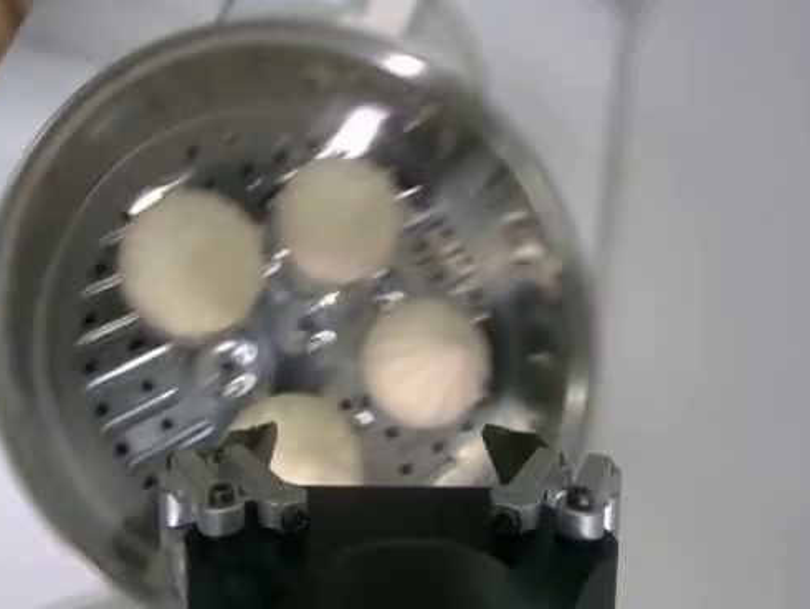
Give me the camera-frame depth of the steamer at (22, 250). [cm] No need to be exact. approx. 23 centimetres
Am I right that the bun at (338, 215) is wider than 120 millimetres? no
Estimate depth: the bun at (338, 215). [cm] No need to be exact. approx. 30 centimetres
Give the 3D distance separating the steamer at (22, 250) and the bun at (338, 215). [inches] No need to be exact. approx. 6 inches
